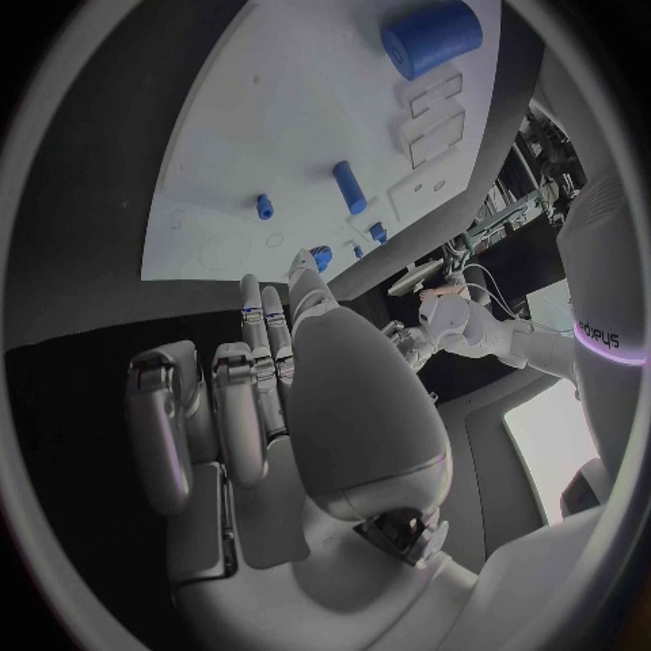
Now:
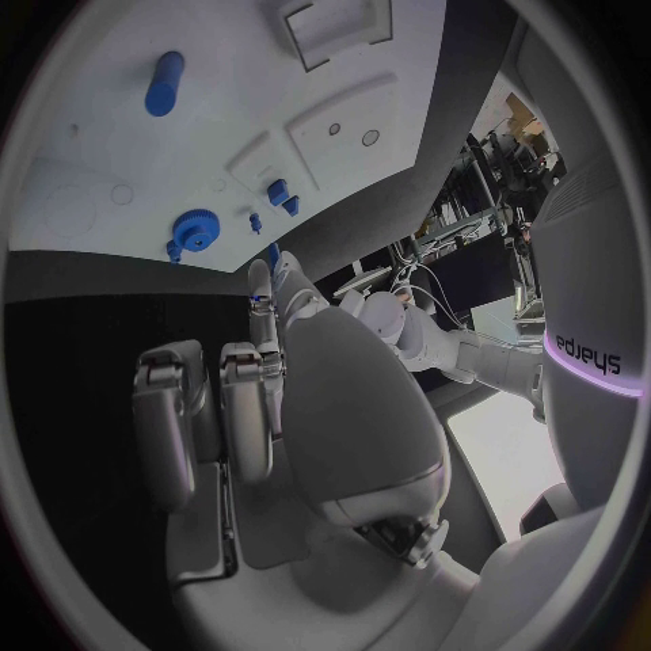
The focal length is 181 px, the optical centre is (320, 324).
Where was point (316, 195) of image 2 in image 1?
[397, 225]
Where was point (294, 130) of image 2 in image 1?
[394, 193]
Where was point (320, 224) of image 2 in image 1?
[394, 241]
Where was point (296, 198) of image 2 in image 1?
[385, 231]
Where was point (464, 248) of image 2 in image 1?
[514, 234]
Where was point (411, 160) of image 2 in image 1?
[464, 186]
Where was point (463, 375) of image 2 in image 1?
[516, 359]
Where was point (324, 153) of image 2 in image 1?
[408, 201]
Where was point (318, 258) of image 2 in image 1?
[386, 265]
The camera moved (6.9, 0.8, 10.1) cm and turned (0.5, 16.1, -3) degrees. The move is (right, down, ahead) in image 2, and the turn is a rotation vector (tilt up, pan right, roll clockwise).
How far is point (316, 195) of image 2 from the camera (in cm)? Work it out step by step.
In image 1: (397, 225)
Lens distortion: too large to triangulate
Estimated depth: about 24.6 cm
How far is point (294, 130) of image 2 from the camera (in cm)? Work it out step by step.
In image 1: (394, 193)
Lens distortion: too large to triangulate
Estimated depth: about 13.3 cm
